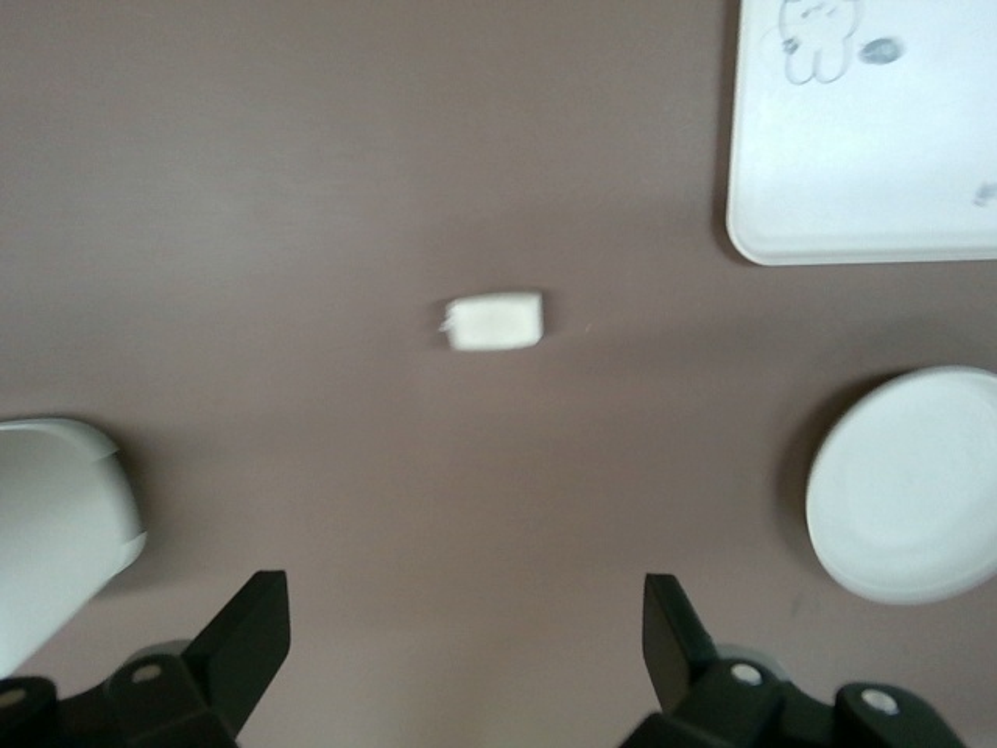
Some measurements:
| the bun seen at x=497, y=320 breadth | 40 millimetres. |
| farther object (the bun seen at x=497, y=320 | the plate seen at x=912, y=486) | The plate. |
